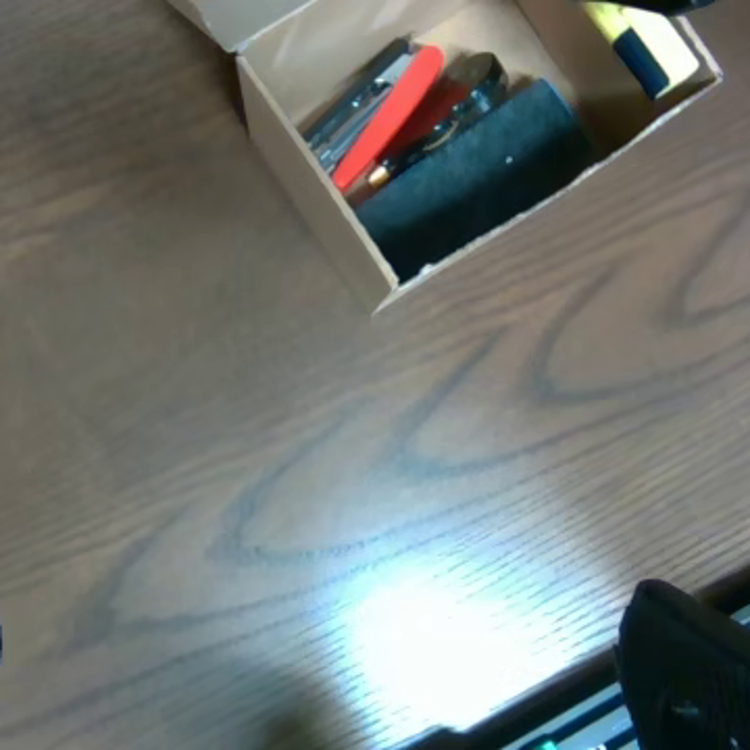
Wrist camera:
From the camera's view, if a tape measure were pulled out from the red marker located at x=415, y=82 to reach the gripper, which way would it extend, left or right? Left.
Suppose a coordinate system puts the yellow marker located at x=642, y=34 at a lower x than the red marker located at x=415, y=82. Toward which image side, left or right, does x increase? Left.
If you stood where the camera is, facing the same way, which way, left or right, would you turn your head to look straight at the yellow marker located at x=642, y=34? Right.
